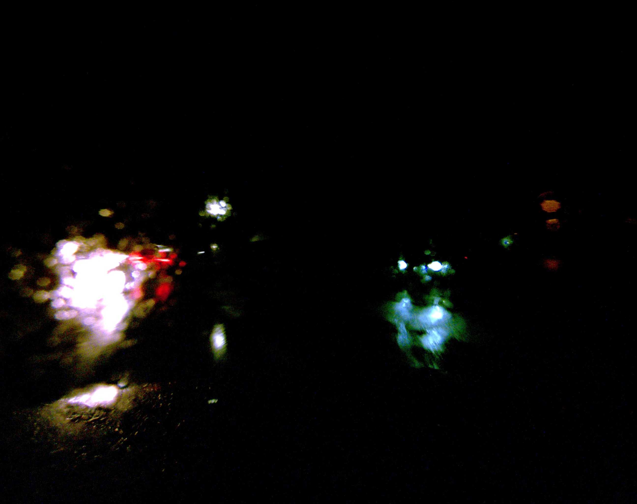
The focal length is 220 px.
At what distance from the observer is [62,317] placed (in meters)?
5.91

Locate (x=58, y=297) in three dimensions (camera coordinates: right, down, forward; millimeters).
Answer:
(-10109, 1644, 8666)

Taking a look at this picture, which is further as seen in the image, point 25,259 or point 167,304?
point 25,259

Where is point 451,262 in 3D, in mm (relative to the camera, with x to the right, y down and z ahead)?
(6038, 386, 10284)

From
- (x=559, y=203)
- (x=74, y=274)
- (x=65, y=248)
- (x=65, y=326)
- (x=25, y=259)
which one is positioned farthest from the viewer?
(x=65, y=248)

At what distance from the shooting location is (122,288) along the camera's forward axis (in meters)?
10.5

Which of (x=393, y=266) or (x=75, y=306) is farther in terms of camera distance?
(x=393, y=266)

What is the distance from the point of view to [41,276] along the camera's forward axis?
52.9ft

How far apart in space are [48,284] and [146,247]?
2664cm

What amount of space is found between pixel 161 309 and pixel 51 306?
3618mm

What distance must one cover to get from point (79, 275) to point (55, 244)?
42.1 meters

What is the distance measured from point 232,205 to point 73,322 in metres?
47.1

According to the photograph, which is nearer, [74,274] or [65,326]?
[65,326]

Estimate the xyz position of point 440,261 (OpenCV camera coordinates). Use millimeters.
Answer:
(5549, 315, 10273)

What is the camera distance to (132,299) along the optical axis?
8.14 m

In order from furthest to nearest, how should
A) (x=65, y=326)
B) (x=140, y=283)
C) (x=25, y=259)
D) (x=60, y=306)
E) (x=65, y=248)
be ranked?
(x=65, y=248) > (x=25, y=259) > (x=140, y=283) > (x=60, y=306) > (x=65, y=326)

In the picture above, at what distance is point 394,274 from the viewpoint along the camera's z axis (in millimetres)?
14992

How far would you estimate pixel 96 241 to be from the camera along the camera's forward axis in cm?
6302

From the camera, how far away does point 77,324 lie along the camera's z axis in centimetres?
525

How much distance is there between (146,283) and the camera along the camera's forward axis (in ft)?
49.2

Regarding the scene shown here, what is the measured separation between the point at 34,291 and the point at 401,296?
15800mm

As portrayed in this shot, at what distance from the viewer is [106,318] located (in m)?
5.73

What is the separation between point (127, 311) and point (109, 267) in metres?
15.2
